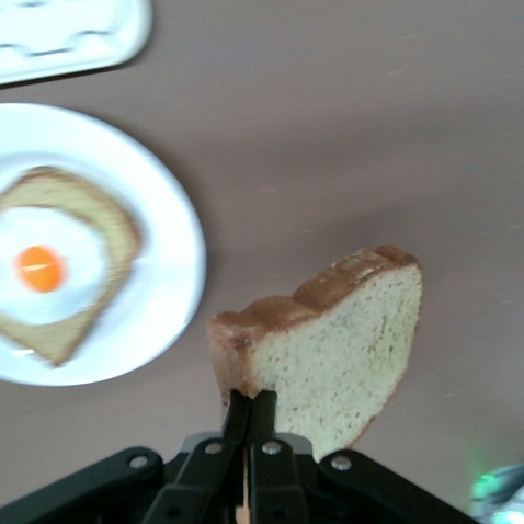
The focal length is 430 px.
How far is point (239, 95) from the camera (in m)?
0.32
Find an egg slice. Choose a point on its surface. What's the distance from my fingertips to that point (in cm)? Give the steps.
Where the fingertips would meet: at (255, 417), depth ≈ 16.4 cm
Egg slice: at (37, 261), depth ≈ 31.2 cm
Ahead = object depth − fingertip depth = 31.2 − 16.4 = 14.8 cm
Right of the fingertips ≈ -17.1 cm
Down from the fingertips ≈ -6.1 cm
Total distance = √(ahead² + right² + down²) = √(14.8² + (-17.1)² + (-6.1)²) = 23.4 cm
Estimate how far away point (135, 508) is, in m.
0.10
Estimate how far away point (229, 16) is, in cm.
29.7
